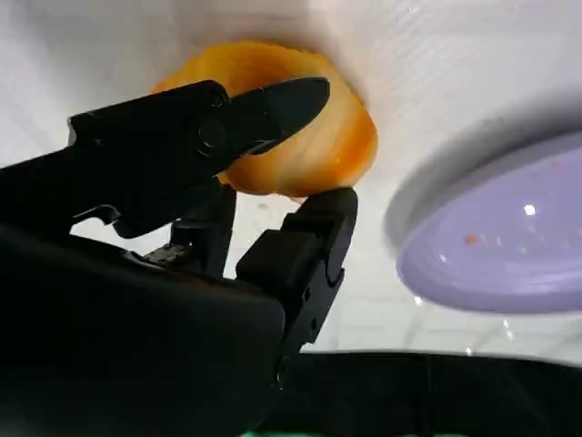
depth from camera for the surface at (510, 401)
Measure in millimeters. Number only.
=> 687
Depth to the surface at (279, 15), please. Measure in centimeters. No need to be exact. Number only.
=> 14
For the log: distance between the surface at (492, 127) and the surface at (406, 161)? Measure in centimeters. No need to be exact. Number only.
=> 4
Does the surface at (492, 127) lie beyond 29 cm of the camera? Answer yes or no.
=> No.
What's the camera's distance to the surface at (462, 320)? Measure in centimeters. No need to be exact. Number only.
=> 39
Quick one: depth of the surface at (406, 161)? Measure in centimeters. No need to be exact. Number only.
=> 19
